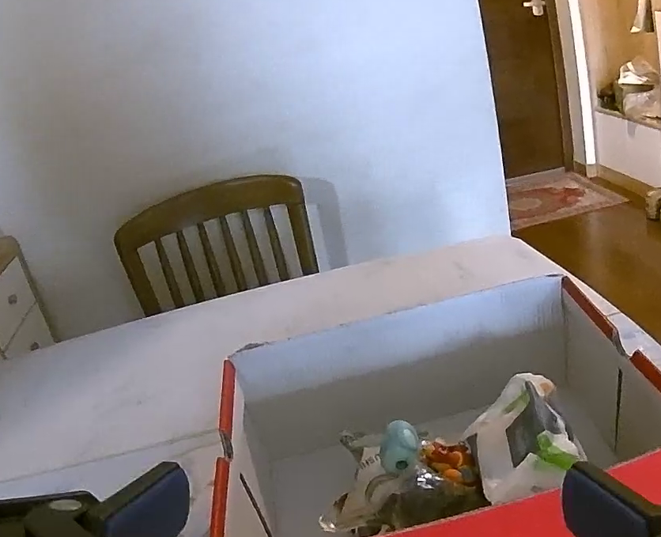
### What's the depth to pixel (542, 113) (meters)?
3.031 meters

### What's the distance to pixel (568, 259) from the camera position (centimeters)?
221.6 centimeters

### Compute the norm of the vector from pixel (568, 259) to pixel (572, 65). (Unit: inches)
51.7 inches

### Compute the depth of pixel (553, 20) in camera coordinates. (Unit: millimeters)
2864 millimeters

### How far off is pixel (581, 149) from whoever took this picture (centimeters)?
302.2 centimeters

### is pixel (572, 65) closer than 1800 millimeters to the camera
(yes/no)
No

